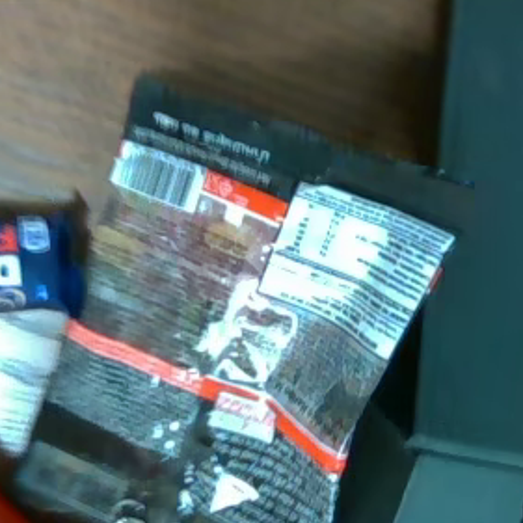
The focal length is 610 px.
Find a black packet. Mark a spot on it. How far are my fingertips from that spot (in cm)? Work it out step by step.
Where the fingertips would meet: pixel (235, 492), depth ≈ 9.5 cm
Black packet: pixel (276, 233), depth ≈ 19.3 cm
Ahead = object depth - fingertip depth = 19.3 - 9.5 = 9.8 cm
Right of the fingertips ≈ 1.2 cm
Down from the fingertips ≈ -4.8 cm
Total distance = √(ahead² + right² + down²) = √(9.8² + 1.2² + (-4.8)²) = 11.0 cm
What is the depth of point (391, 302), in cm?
17.5
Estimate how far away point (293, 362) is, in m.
0.200
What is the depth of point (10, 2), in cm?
19.4
